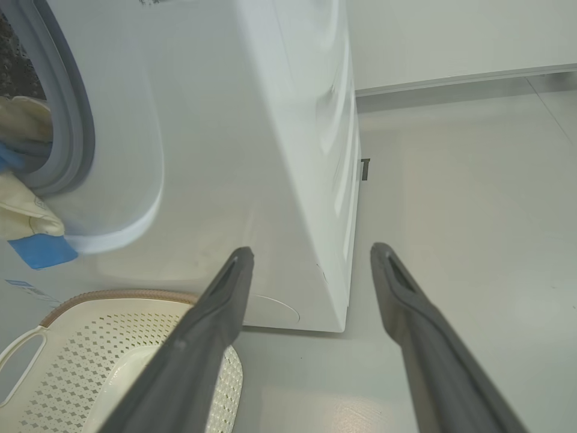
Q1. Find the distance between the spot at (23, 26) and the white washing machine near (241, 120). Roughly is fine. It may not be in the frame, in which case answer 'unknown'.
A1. It's about 0.15 m.

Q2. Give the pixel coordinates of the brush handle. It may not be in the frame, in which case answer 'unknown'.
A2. unknown

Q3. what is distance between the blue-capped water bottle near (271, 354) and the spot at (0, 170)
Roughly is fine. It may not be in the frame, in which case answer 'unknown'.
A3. unknown

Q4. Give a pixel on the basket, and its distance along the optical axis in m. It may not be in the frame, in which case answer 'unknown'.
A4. (79, 360), 0.48 m

